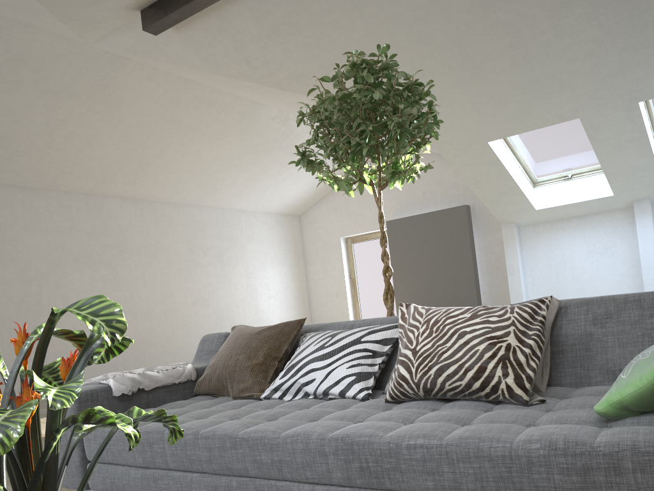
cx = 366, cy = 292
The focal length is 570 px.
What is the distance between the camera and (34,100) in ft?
20.1

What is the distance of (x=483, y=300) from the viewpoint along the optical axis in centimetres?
995

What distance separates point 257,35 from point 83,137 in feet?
9.61

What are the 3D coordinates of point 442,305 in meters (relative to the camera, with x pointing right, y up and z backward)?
(1.36, -0.22, -10.03)

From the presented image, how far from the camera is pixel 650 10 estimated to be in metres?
4.76

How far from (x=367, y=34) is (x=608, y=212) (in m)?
4.55

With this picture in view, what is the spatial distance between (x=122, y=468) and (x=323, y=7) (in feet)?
14.3

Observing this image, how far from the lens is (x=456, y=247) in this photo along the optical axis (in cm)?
985

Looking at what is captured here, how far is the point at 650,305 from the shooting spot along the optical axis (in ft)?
6.07

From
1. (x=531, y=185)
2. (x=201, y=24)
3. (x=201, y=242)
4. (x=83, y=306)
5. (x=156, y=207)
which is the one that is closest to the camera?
(x=83, y=306)

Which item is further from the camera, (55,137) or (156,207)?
(156,207)

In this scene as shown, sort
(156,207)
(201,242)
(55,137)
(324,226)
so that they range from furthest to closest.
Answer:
(324,226) > (201,242) > (156,207) > (55,137)

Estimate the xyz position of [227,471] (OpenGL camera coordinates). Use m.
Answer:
(-0.44, -0.56, -1.79)

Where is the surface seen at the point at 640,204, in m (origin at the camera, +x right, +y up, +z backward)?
(3.69, 1.18, -7.63)

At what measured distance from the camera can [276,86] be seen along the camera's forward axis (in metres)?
6.11

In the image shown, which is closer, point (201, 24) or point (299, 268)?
point (201, 24)

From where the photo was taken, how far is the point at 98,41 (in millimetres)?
5699

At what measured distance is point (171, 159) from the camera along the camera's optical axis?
819 centimetres

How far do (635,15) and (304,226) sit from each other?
26.6ft

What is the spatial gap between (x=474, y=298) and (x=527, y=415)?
833 centimetres

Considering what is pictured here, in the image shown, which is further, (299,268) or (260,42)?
(299,268)

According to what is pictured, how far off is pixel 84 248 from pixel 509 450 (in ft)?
26.2

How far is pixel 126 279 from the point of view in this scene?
27.7 ft
